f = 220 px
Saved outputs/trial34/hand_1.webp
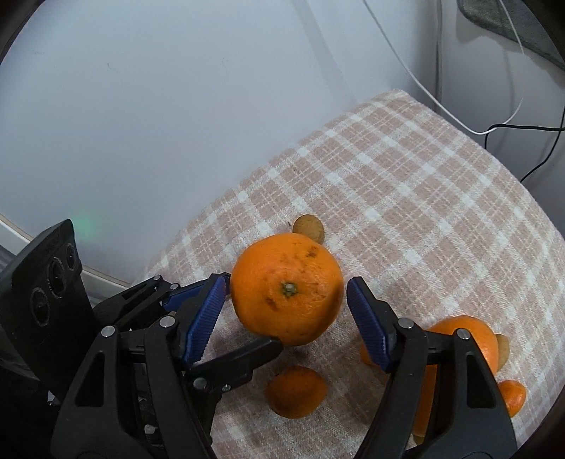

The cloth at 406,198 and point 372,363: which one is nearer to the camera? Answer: Point 372,363.
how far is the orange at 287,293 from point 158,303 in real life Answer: 0.095 metres.
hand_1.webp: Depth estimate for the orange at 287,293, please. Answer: 0.105 metres.
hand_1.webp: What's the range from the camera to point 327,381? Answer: 0.108 metres.
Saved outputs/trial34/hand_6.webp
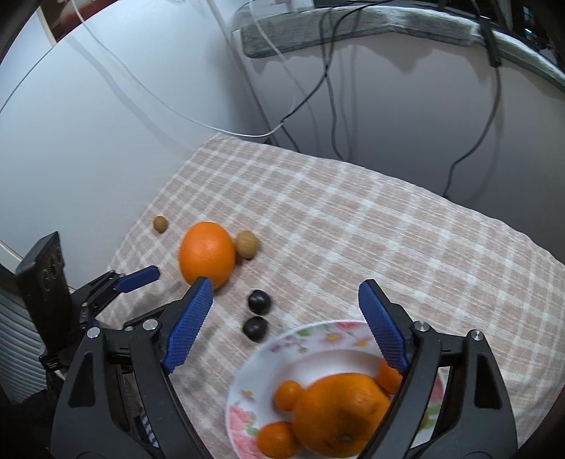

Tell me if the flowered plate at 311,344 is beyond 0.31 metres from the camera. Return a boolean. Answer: False
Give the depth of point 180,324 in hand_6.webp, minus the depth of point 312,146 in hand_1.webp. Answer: -0.128 metres.
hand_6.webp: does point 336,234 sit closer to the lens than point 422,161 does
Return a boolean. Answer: True
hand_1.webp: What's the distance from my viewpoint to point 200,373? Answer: 0.070 metres.
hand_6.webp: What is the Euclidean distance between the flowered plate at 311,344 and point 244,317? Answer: 0.084 metres.
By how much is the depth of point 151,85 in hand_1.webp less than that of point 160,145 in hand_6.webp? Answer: 0.237 metres.
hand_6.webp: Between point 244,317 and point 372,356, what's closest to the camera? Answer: Point 372,356.
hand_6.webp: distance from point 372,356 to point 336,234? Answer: 0.131 metres.
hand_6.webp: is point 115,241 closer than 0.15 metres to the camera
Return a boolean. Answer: False
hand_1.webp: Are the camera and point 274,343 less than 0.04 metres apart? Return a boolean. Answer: False
